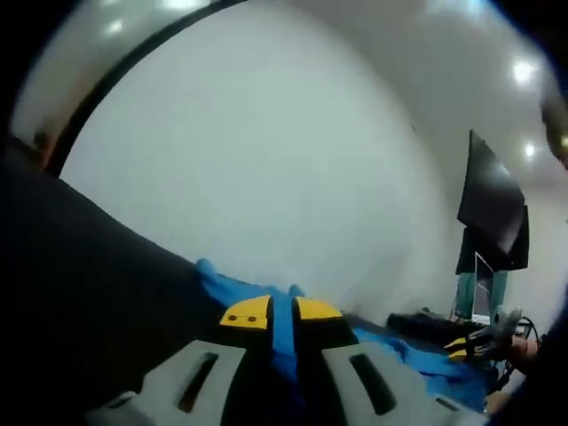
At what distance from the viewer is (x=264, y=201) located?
0.622 metres

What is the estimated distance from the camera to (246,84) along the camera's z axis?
0.579m

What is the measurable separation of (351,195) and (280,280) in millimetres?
486

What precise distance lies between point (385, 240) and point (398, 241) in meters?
0.166

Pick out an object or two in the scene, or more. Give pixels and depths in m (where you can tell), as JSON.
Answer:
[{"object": "white wall", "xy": [267, 151], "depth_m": 0.626}, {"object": "blue cloth", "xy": [280, 330]}, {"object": "dark table", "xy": [80, 293]}, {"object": "black monitor", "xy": [493, 209]}]

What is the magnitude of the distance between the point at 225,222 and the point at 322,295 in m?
0.513

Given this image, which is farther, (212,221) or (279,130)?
(279,130)

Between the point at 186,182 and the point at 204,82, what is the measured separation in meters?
0.370

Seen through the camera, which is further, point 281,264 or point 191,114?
point 281,264

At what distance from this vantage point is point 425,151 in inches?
56.05

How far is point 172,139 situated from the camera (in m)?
0.466

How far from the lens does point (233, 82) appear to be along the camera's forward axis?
0.555m

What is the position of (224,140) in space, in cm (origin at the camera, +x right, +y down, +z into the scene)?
(-20.2, -23.3, 55.1)

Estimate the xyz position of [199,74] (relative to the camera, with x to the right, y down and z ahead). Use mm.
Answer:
(-321, -503, 485)

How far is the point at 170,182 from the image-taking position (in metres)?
0.470

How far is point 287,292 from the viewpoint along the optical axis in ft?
2.165

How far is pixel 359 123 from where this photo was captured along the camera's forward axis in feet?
2.922

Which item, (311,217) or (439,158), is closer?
(311,217)
